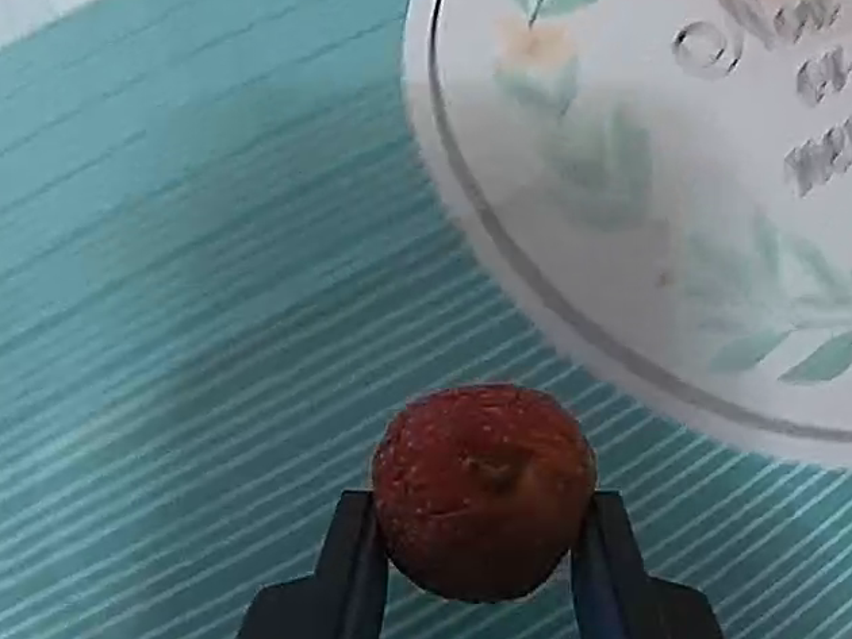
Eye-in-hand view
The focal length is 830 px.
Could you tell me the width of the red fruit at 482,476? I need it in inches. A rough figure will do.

Approximately 1 in.

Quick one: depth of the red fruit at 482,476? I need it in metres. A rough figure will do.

Approximately 0.11 m.

